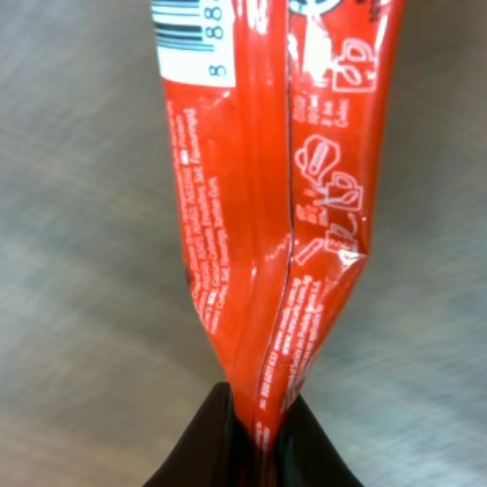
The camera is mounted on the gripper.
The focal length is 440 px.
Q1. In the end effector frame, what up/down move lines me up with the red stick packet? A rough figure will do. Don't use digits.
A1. up: sixty-four millimetres

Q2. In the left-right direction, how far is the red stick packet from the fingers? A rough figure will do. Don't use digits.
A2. right: five millimetres

